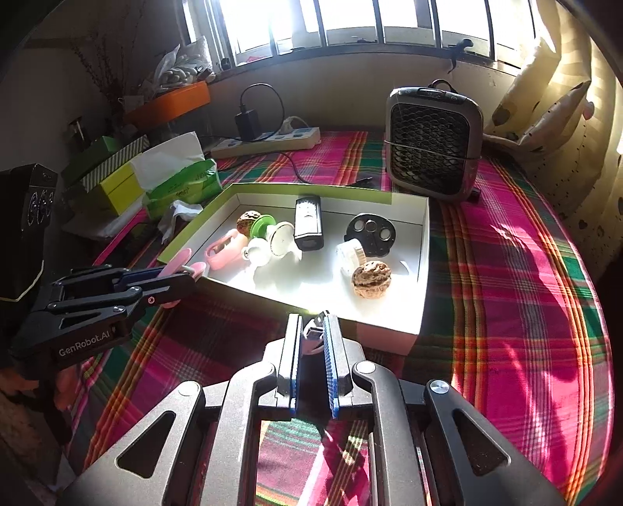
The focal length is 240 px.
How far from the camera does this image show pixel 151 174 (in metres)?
0.311

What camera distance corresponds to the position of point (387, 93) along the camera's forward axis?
0.441m

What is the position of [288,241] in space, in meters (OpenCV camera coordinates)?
(-0.020, -0.019, 0.229)

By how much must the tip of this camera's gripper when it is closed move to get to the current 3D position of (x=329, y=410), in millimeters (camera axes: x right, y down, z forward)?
(12, 59, 3)

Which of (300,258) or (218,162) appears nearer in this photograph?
(300,258)

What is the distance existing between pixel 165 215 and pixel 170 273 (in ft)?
0.691

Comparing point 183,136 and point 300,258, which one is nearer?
point 300,258

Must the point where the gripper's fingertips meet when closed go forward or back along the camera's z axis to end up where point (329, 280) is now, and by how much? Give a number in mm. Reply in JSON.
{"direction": "forward", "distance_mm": 74}

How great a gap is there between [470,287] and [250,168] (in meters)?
0.393

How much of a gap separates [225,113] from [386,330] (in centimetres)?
73.4

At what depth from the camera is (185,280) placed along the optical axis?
0.507ft

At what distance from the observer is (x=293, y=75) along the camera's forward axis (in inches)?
18.68

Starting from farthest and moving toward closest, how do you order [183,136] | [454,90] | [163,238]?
[183,136]
[163,238]
[454,90]

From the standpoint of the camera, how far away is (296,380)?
0.251ft

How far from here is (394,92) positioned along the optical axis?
0.698ft

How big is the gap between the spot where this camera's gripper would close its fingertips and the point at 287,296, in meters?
0.073

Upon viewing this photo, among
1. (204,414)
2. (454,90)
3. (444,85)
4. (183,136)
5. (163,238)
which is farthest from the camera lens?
(444,85)

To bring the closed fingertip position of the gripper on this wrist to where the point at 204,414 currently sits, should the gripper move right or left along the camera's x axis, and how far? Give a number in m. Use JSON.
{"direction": "left", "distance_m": 0.035}

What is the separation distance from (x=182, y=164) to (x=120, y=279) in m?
0.274

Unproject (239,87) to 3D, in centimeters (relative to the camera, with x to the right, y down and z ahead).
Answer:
(-19.7, -49.0, 52.7)

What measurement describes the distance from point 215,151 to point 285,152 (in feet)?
0.613

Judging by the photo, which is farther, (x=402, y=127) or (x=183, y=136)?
(x=183, y=136)

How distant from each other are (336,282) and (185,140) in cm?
34.1

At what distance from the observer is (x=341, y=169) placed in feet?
1.134

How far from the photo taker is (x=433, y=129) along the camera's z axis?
0.663 feet

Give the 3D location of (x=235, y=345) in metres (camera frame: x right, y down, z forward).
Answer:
(-0.058, 0.067, 0.176)

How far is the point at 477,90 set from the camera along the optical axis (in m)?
0.341
